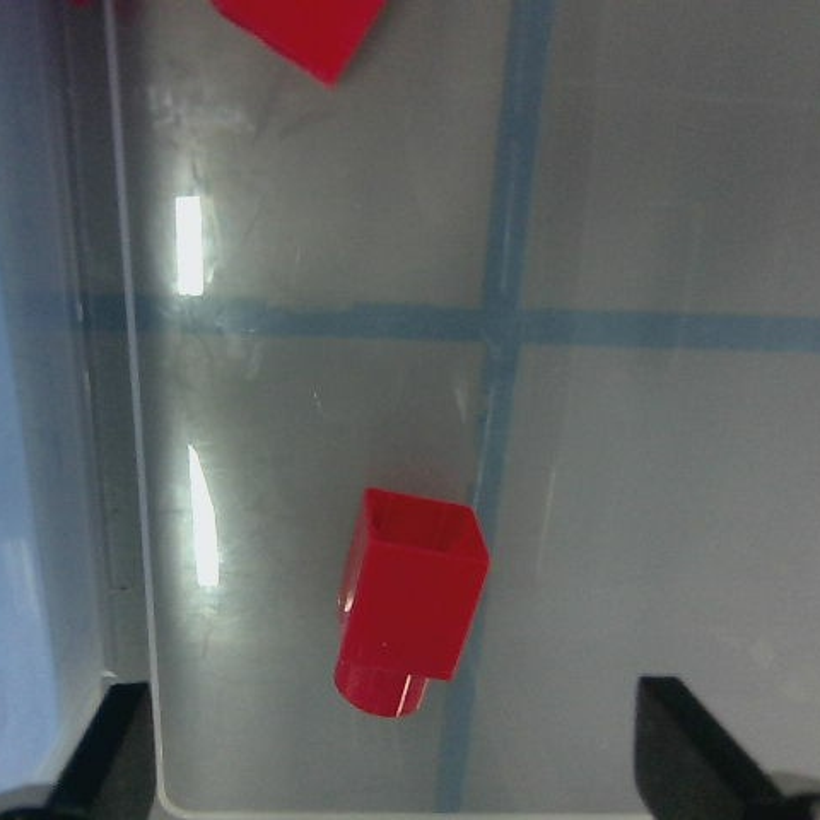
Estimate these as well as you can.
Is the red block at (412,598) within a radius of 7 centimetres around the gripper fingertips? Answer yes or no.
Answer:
Yes.
